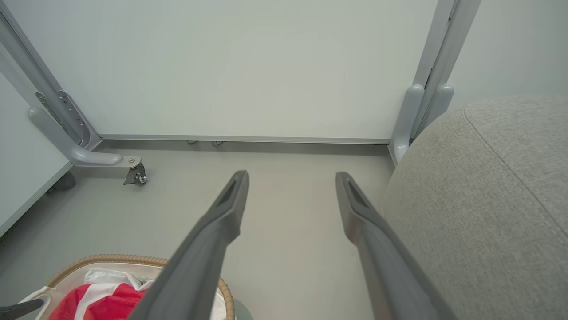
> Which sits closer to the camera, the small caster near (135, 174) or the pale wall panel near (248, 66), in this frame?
The pale wall panel.
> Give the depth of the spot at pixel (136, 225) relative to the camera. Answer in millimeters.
540mm.
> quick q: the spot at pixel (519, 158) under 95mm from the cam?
No.
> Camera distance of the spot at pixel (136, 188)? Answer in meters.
0.631m.
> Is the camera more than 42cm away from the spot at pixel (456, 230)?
No.
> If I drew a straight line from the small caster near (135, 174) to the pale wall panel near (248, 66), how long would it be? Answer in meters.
0.432m.
